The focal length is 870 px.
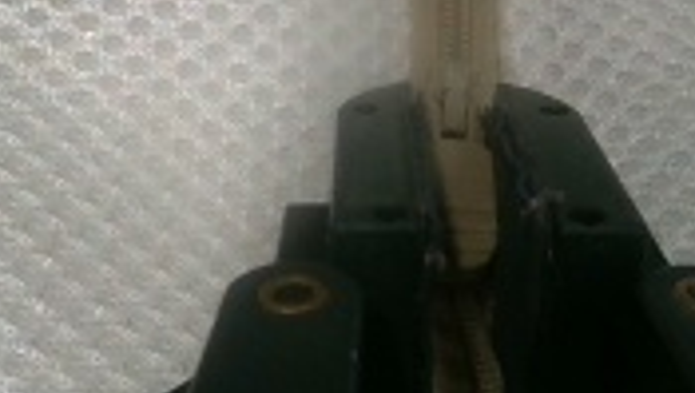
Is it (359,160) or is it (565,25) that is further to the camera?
(565,25)

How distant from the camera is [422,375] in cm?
7.8

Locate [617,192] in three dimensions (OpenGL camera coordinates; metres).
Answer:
(0.024, 0.000, -0.076)

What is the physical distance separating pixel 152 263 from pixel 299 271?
0.155 feet

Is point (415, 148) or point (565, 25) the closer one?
point (415, 148)

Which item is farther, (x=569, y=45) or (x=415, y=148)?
(x=569, y=45)

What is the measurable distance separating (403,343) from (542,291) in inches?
0.50

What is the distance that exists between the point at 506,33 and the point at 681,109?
3.5cm

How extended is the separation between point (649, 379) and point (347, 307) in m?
0.024

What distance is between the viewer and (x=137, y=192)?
0.380ft

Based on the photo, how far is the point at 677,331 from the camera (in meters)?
0.066

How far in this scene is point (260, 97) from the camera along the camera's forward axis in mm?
118

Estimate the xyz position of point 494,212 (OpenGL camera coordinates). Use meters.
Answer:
(0.016, -0.002, -0.093)

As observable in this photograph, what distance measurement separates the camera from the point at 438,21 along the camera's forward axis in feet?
0.337

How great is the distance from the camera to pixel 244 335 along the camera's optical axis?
6.6cm

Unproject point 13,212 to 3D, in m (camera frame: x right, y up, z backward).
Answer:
(-0.043, -0.002, -0.113)

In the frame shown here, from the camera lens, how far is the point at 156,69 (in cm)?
11.6

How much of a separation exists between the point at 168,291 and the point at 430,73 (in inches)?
1.77

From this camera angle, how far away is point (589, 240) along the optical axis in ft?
0.234

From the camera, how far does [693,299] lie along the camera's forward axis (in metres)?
0.070
